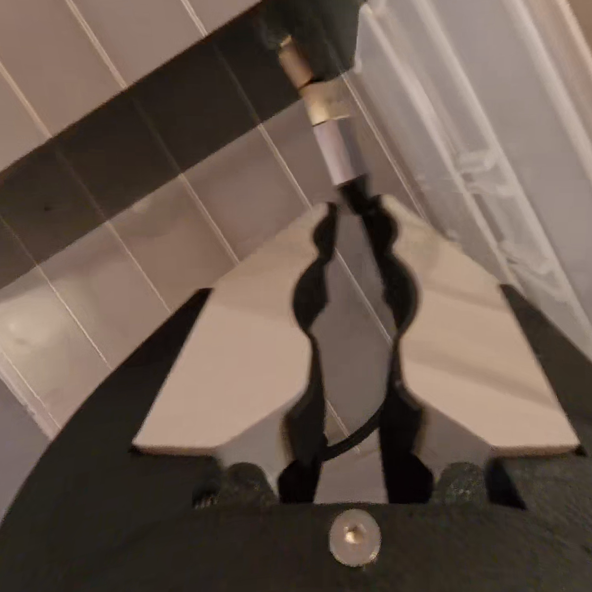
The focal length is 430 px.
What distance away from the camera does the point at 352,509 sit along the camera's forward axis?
56mm

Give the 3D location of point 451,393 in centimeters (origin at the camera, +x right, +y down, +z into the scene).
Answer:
(2.7, 1.6, 7.1)

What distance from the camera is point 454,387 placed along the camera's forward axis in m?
0.072

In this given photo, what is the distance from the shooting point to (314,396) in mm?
76

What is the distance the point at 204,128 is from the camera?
0.124 m

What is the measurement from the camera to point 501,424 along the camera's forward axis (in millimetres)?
66

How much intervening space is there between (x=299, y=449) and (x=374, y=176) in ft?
0.332

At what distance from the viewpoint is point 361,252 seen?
6.16 inches

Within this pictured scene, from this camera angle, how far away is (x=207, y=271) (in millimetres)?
169

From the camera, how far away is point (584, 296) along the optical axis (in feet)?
0.231

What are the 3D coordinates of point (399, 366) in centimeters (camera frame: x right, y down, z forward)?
(1.9, 1.2, 7.7)

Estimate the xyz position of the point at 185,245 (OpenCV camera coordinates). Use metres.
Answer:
(-0.040, -0.020, 0.168)

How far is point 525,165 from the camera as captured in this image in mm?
64
